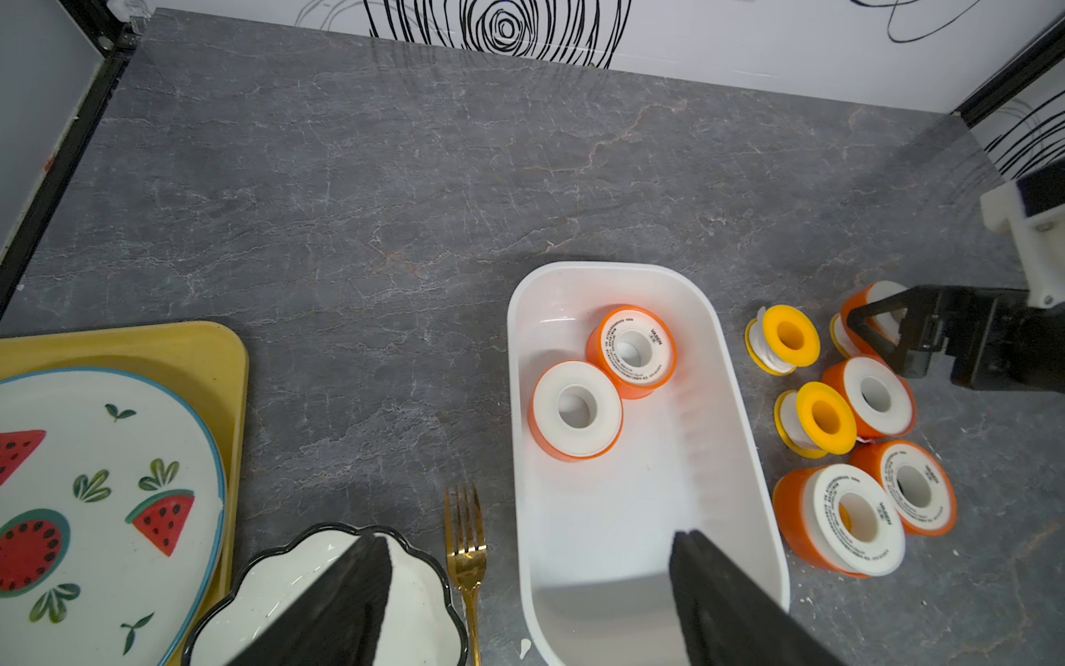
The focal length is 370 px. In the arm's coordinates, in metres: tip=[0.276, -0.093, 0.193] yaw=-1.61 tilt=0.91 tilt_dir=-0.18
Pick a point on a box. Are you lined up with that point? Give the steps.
Box: at (621, 507)
Going straight down, the gripper lands at: (482, 529)
Offset right in the image: about 0.105 m
Offset up in the image: about 0.014 m
Image right, in the arm's axes = (cos(yaw), sin(yaw)) = (cos(-1.61), sin(-1.61)) = (-0.039, -0.999)
Image up, in the arm's axes = (-sin(yaw), cos(yaw)) = (0.999, -0.039)
Move = offset right * image right + offset up * image up = 0.105 * (-0.039, -0.999) + 0.014 * (0.999, -0.039) = (0.010, -0.105) m
Target = tip + move = (0.276, -0.093) + (0.010, -0.105) = (0.286, -0.198) m
Length of the move = sqrt(0.010^2 + (-0.105)^2) = 0.105 m
Lined up (within 0.02 m)? 0.105 >= 0.02, so no
